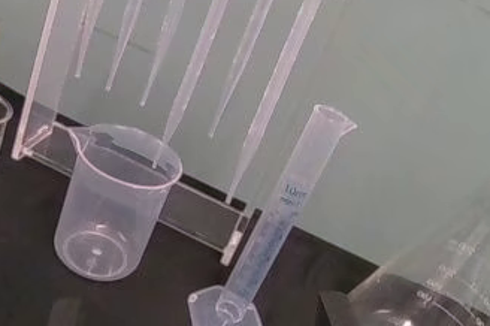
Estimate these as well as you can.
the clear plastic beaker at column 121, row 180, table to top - 0.068 meters
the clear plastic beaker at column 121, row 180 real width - 0.049 meters
